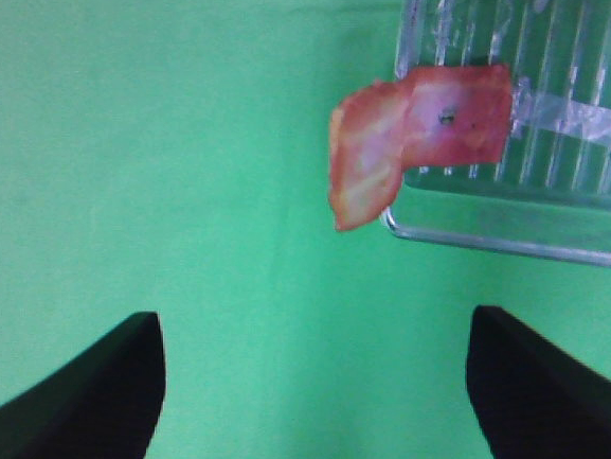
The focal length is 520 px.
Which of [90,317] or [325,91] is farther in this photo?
[90,317]

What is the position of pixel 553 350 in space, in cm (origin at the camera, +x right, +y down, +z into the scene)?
(4.5, 2.2, 9.6)

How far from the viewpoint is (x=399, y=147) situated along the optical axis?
18.1 cm

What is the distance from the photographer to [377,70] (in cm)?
23.2

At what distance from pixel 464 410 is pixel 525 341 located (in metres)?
0.201

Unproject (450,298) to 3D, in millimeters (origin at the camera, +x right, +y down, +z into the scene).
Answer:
(72, 34, 261)

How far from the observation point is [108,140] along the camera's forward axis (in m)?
0.268

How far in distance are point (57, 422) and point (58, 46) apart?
231mm

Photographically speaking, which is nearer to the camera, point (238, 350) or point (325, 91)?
point (325, 91)

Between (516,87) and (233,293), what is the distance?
0.171 meters

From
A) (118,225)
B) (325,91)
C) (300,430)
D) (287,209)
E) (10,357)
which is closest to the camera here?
(325,91)

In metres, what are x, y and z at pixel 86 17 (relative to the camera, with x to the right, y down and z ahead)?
(-0.105, -0.101, 0.250)

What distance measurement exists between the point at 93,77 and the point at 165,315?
0.131m

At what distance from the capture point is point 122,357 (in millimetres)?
98

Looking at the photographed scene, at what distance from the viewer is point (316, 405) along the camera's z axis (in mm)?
297

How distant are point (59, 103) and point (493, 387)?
0.247 meters

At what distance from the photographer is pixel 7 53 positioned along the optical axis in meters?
0.263

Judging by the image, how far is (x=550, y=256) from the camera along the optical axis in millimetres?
197

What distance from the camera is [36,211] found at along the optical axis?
0.289 meters

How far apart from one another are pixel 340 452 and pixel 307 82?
206mm

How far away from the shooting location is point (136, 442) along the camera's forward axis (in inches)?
4.16

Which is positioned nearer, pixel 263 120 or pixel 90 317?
pixel 263 120

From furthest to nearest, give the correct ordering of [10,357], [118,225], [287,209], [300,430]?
[10,357], [300,430], [118,225], [287,209]
